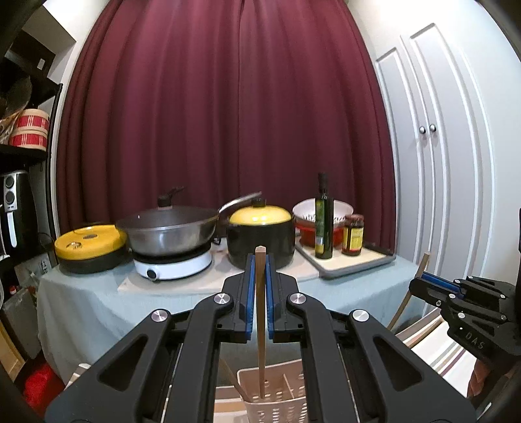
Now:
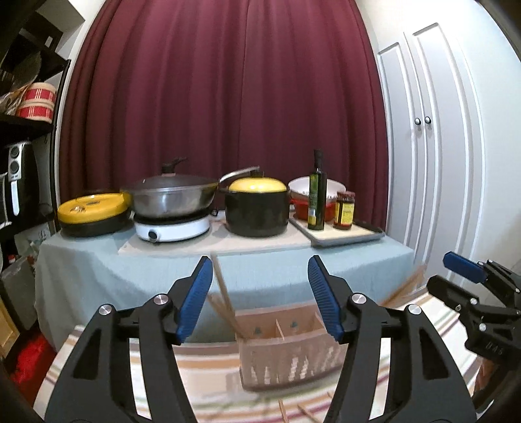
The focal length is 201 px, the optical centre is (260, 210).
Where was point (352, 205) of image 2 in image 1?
[361, 229]
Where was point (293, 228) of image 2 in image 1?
[299, 257]
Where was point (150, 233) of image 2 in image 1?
[149, 271]
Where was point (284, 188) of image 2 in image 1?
[288, 217]
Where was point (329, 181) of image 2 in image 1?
[335, 203]
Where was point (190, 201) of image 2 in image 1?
[189, 237]
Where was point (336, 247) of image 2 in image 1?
[346, 276]
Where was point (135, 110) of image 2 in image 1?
[129, 136]
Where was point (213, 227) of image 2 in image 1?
[215, 259]
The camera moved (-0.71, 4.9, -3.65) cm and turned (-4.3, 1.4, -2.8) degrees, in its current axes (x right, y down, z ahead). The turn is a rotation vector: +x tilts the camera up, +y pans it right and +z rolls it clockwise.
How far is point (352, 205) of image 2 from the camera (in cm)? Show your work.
In image 1: (361, 229)
Lens distortion: too large to triangulate
Depth by eye: about 62.4 cm
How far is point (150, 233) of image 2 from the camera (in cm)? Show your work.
In image 1: (149, 271)
Lens distortion: too large to triangulate
Depth by eye: about 48.1 cm
